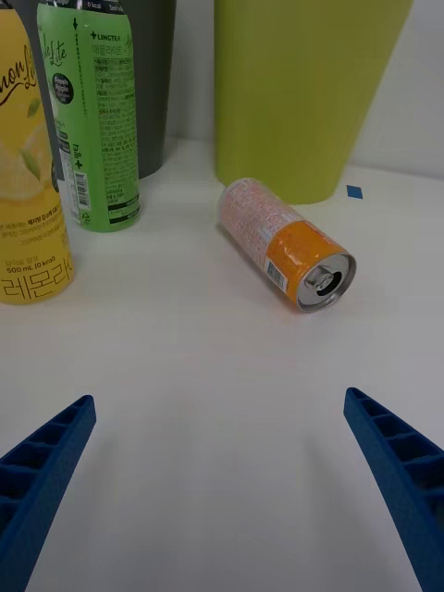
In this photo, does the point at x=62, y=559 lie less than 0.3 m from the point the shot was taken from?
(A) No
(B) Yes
B
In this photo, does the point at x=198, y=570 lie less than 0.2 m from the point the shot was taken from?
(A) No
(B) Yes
B
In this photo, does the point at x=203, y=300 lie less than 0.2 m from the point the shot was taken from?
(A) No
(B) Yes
A
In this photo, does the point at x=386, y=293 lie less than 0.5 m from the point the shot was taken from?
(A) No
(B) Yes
B
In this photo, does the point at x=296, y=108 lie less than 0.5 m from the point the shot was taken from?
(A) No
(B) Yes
B
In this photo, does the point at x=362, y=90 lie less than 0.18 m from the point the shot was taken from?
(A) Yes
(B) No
B
